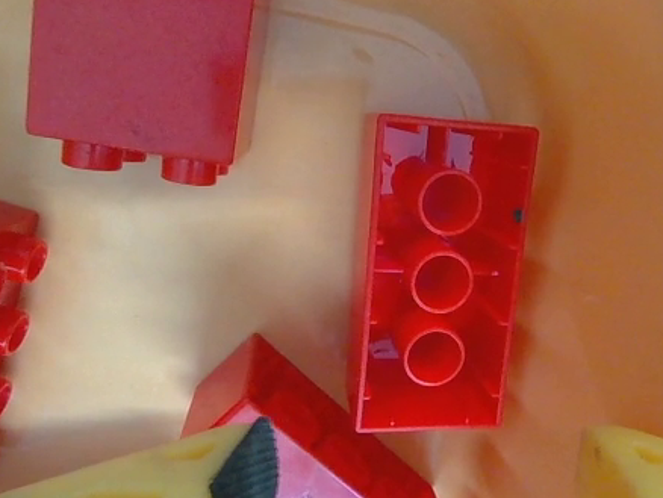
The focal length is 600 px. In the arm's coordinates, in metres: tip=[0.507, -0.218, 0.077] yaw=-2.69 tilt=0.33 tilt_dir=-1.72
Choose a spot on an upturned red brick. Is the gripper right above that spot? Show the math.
Upturned red brick: at (447, 274)
Spot straight below the gripper: (393, 375)
Gap right in the image ~ 0.011 m
Gap up in the image ~ 0.021 m
Image right, in the arm's axes = (cos(yaw), sin(yaw)) = (cos(-2.69), sin(-2.69)) = (-0.900, -0.436)
Image up, in the arm's axes = (-sin(yaw), cos(yaw)) = (0.436, -0.900)
Move = gap right * image right + gap up * image up = 0.011 * (-0.900, -0.436) + 0.021 * (0.436, -0.900) = (-0.001, -0.024) m
New position = tip + move = (0.507, -0.218) + (-0.001, -0.024) = (0.506, -0.242) m
Length of the move = sqrt((-0.001)**2 + (-0.024)**2) = 0.024 m
Lined up (within 0.02 m)? 0.024 >= 0.02, so no
